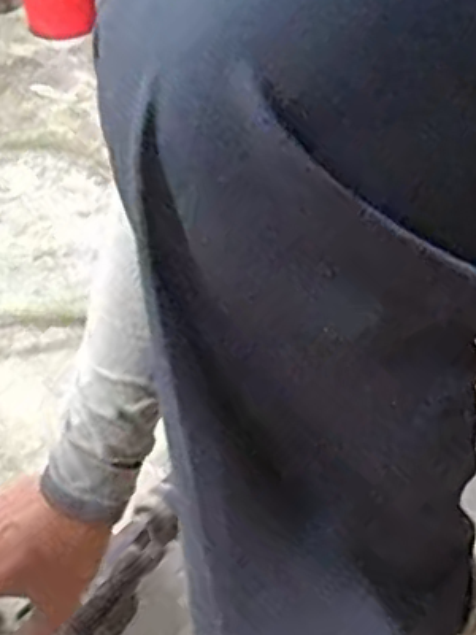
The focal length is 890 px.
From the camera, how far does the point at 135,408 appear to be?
44.1cm

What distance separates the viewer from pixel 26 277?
2.862ft

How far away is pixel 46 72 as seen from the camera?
4.037 feet

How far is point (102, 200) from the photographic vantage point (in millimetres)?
972

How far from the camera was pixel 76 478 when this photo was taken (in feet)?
1.469

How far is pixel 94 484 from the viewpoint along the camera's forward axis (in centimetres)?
44.6

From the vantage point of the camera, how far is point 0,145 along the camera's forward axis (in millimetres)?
1082

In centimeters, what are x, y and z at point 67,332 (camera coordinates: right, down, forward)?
(-15.8, 1.5, 80.7)

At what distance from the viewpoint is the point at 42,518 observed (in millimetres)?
460

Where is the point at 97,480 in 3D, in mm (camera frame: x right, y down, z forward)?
(-72, 84, 447)

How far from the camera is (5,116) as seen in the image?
114.1 cm

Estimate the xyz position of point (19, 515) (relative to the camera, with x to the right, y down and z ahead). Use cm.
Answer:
(-11.9, 10.7, 46.8)
